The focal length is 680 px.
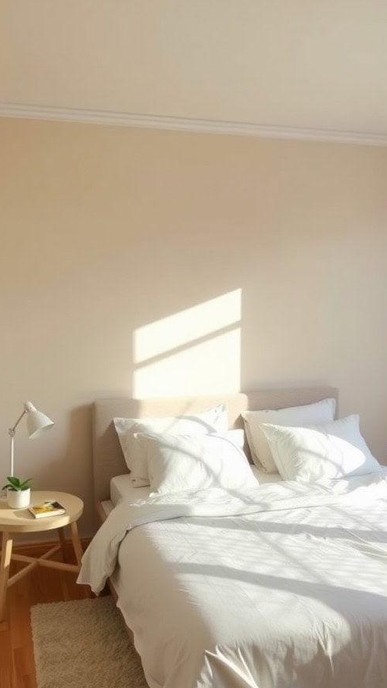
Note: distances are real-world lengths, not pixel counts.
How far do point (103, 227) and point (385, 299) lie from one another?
6.16ft

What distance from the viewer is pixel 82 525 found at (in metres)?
3.92

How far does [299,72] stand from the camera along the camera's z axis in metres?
3.20

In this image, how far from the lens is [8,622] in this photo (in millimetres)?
3091

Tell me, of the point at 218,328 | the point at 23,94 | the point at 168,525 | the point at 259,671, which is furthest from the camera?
the point at 218,328

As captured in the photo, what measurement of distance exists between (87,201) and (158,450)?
56.9 inches

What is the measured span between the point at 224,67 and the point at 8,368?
192 cm

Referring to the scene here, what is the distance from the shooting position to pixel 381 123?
4.01 meters

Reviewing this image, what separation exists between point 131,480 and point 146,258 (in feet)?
4.12

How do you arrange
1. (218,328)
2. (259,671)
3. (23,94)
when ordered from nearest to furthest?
1. (259,671)
2. (23,94)
3. (218,328)

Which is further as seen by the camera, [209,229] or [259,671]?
[209,229]

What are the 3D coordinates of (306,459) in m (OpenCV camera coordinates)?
(0.60, 0.62, 3.64)

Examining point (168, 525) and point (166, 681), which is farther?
point (168, 525)

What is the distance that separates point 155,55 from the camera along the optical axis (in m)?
3.00

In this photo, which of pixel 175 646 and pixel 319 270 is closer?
pixel 175 646

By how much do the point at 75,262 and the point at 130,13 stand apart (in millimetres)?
1505

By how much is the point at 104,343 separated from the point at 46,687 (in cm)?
184

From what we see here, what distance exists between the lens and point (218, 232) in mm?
4055

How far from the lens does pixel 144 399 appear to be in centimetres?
393

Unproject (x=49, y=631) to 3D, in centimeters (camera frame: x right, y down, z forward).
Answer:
(-63, 125, 299)

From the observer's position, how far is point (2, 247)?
368cm

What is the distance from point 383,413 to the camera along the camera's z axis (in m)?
4.44

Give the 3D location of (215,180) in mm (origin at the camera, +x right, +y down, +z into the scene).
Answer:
(130, -971, 4032)
